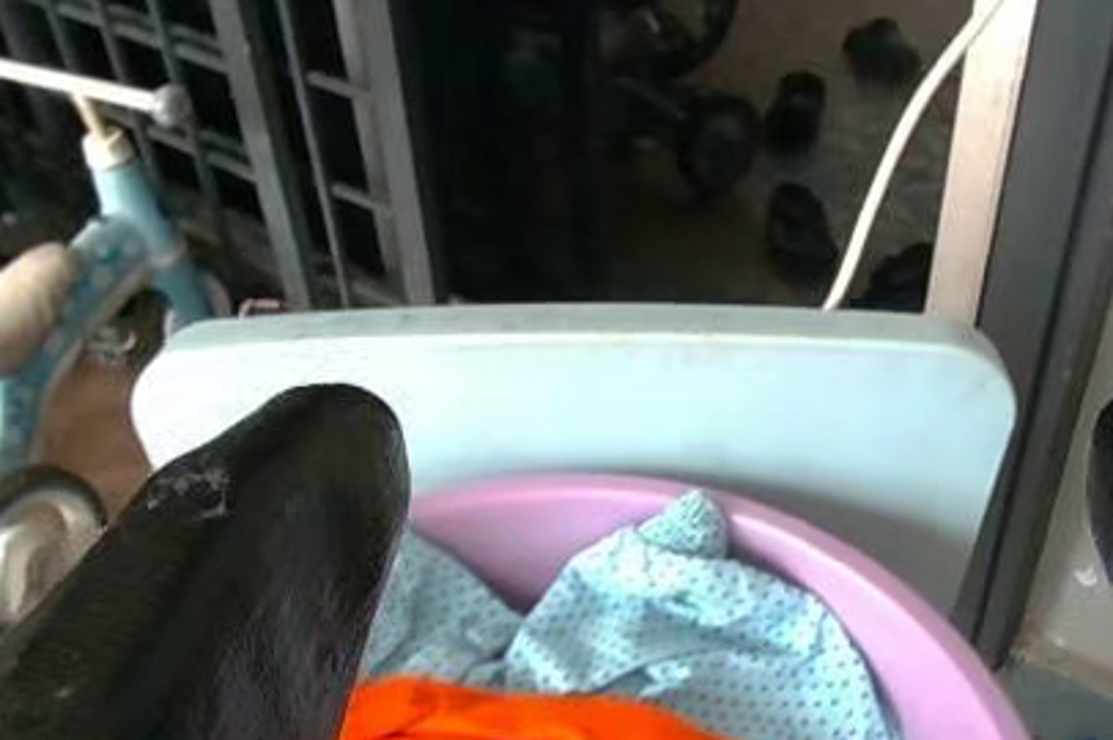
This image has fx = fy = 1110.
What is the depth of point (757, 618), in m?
0.443
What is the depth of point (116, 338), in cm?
138.7
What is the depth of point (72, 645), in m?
0.061
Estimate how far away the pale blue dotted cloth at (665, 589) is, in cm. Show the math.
Physical span: about 8.4 cm
Opposite edges: (637, 698), (692, 491)
Apparent span = sqrt((692 - 637)^2 + (698 - 491)^2) = 214 px
Distance from the camera = focal length * physical span / apparent span = 1110 * 8.4 / 214 = 43.6 cm
